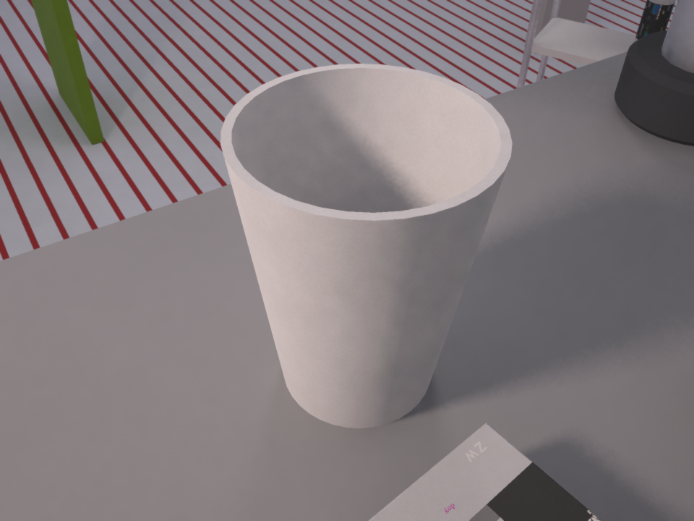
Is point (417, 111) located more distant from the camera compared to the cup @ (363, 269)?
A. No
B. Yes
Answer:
B. Yes
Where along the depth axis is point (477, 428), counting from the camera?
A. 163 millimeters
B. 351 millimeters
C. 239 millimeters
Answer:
C. 239 millimeters
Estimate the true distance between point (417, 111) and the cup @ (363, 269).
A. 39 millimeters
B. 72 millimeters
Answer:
B. 72 millimeters
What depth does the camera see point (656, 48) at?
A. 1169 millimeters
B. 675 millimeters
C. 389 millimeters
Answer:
C. 389 millimeters
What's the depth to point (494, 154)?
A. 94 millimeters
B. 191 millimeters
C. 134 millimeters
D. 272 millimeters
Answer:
B. 191 millimeters
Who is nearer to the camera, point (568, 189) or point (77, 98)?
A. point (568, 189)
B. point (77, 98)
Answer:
A. point (568, 189)
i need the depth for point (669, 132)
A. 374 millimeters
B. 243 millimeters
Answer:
A. 374 millimeters
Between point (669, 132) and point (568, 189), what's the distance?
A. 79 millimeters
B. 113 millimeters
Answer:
A. 79 millimeters
